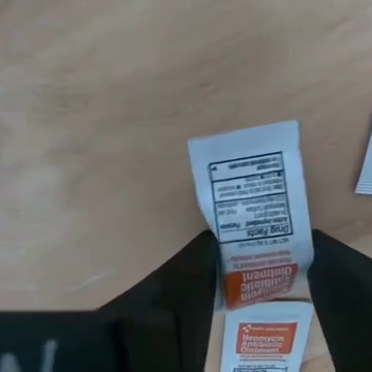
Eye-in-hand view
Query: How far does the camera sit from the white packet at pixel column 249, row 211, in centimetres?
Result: 9.6 centimetres
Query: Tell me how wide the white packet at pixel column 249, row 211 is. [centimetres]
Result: 2.9 centimetres
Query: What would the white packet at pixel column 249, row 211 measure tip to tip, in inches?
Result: 2.1 inches
